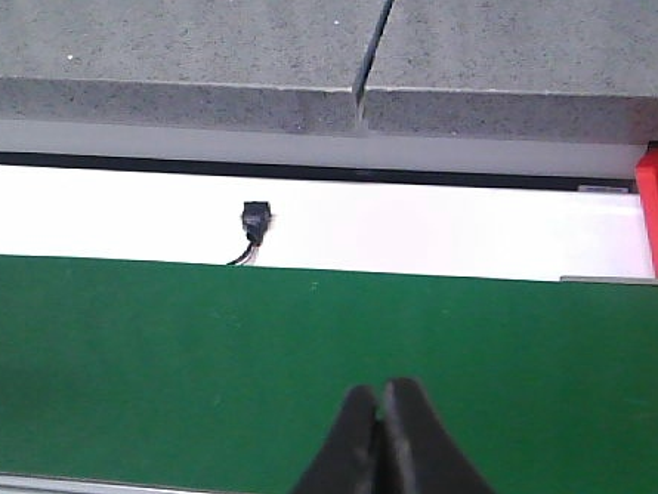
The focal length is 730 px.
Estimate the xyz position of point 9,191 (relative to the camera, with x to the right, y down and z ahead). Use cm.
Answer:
(-27.8, -4.9, 66.1)

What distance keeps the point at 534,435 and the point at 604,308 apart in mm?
94

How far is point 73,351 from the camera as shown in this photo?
0.420 metres

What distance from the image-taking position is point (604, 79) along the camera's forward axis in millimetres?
524

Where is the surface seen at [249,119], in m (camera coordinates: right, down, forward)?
(-0.064, -0.102, 0.588)

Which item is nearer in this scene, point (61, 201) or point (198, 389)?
point (198, 389)

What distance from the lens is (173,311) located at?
17.05 inches

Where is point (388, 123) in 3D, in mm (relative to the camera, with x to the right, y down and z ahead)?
(46, -96, 564)

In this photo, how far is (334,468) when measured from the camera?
86 mm

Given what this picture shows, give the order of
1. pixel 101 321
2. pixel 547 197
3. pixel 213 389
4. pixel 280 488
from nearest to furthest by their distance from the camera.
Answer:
pixel 280 488, pixel 213 389, pixel 101 321, pixel 547 197

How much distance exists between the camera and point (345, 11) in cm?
64.7

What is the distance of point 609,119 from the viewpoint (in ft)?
1.710

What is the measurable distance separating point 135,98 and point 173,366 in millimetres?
277

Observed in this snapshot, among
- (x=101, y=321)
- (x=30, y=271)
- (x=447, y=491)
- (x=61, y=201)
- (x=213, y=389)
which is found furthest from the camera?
(x=61, y=201)

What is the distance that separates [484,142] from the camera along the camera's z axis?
0.572 metres

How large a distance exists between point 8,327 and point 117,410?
10.1 cm

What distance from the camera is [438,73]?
55.2 centimetres

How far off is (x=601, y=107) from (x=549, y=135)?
4.3 centimetres

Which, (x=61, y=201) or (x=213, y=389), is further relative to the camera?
(x=61, y=201)

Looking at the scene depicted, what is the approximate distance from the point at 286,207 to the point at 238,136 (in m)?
0.073

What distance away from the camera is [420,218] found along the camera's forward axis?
1.893 ft

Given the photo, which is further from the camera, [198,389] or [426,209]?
[426,209]

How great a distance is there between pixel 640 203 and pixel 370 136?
21.4 cm
